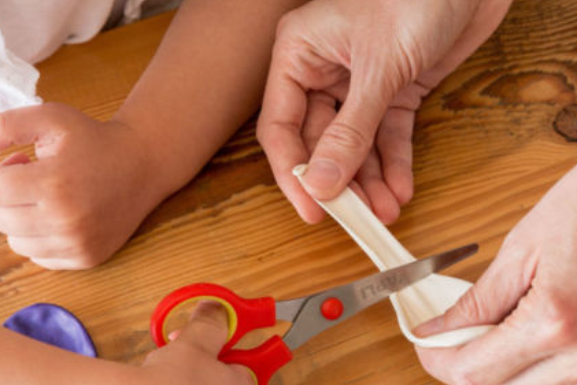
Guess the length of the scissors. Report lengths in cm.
Around 13.5 centimetres.
